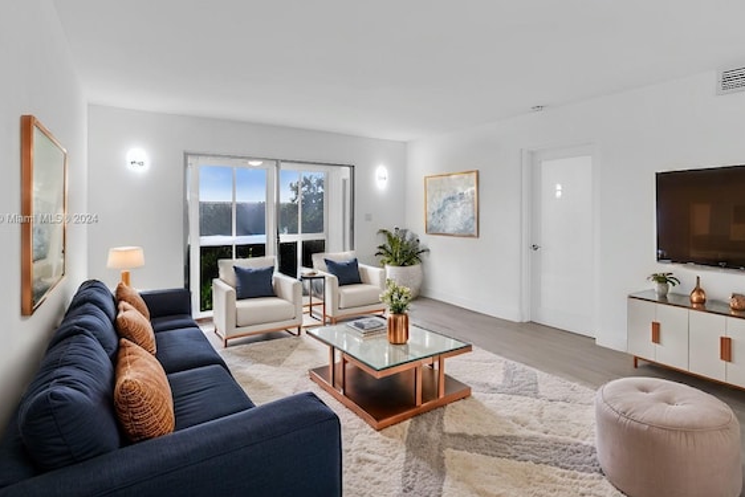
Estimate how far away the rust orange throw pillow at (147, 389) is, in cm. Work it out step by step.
Edges: (124, 338), (143, 440)
Physical size ≈ 35.4 cm
Size in the image = √((143 − 124)² + (440 − 338)²) = 104 px
Focal length ≈ 410 px
Depth = focal length × physical size / size in the image = 410 × 35.4 / 104 = 139.6 cm
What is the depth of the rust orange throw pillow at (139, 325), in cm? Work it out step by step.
Edges: (120, 301), (154, 355)
Physical size ≈ 35.6 cm
Size in the image = √((154 − 120)² + (355 − 301)²) = 64 px
Depth = focal length × physical size / size in the image = 410 × 35.6 / 64 = 228.1 cm
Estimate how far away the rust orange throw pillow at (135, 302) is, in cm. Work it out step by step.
Edges: (115, 293), (150, 313)
Physical size ≈ 28.1 cm
Size in the image = √((150 − 115)² + (313 − 293)²) = 40 px
Depth = focal length × physical size / size in the image = 410 × 28.1 / 40 = 288.0 cm
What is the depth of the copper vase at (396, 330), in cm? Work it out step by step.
Edges: (398, 313), (398, 345)
Physical size ≈ 22.8 cm
Size in the image = 345 − 313 = 32 px
Depth = focal length × physical size / size in the image = 410 × 22.8 / 32 = 292.1 cm
